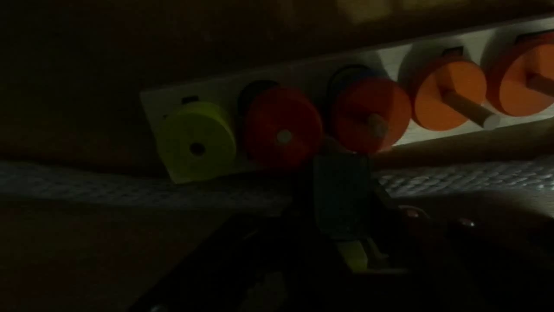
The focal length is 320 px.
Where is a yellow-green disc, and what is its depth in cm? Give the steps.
Pixel: (197, 141)
Edges: (185, 103), (206, 179)
Apparent size = sqrt((206 - 185)^2 + (179 - 103)^2) = 79 px
Physical size ≈ 3.7 cm
Distance from the camera = focal length * physical size / apparent size = 320 * 3.7 / 79 = 15.0 cm
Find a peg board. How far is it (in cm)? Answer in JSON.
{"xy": [400, 60], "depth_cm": 15.5}
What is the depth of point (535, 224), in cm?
22.6
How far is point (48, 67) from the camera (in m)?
0.157
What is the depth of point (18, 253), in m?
0.210
